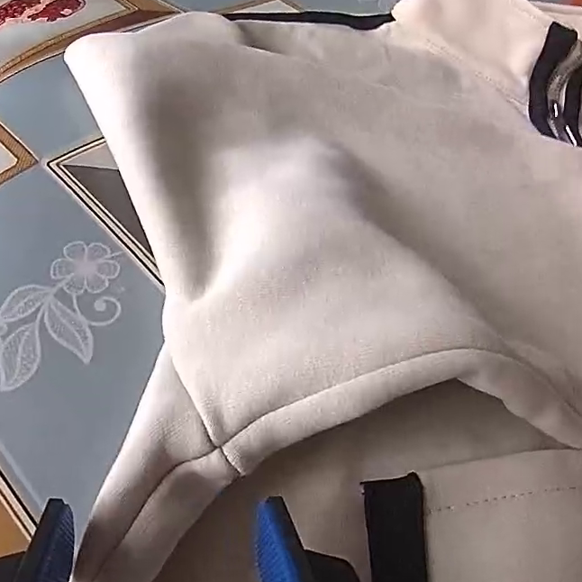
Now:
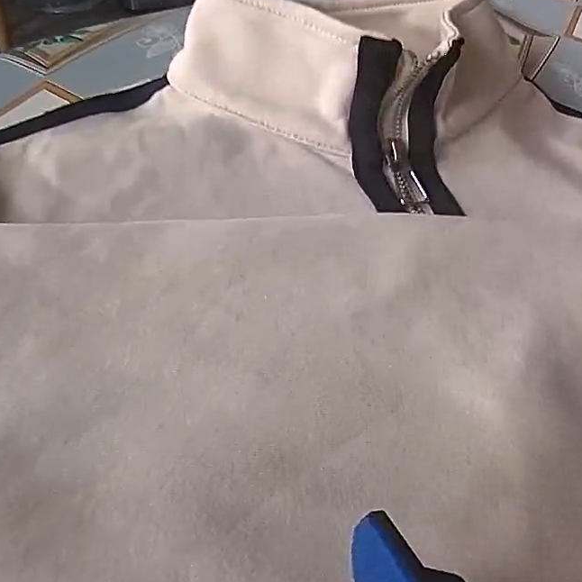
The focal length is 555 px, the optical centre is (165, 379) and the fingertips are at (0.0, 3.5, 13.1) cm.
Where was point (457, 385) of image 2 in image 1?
out of view
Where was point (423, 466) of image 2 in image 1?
[577, 286]
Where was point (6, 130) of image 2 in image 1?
[265, 14]
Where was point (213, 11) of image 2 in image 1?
out of view
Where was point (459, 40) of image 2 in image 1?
out of view
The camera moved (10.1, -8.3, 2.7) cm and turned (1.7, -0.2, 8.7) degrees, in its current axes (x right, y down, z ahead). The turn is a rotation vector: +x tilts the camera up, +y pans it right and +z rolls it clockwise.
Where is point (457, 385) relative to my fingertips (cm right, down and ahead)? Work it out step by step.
Same point in image 1: out of view, so can't triangulate
Estimated depth ≈ 15.6 cm
Right of the camera ≈ 9.1 cm
Down from the camera ≈ 0.2 cm
Offset = (right, down, depth) - fingertips = (9.1, 0.2, 15.6) - (0.0, 3.5, 13.1) = (9.1, -3.3, 2.5) cm
Would the fingertips close on that exact spot? no
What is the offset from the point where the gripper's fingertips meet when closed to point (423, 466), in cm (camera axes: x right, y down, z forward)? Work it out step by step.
Same point in image 1: (577, 286)
Lens distortion: too large to triangulate
Estimated depth ≈ 14.3 cm
Right of the camera ≈ 7.3 cm
Down from the camera ≈ 2.4 cm
Offset = (right, down, depth) - fingertips = (7.3, 2.4, 14.3) - (0.0, 3.5, 13.1) = (7.3, -1.1, 1.2) cm
Would the fingertips close on that exact spot? no
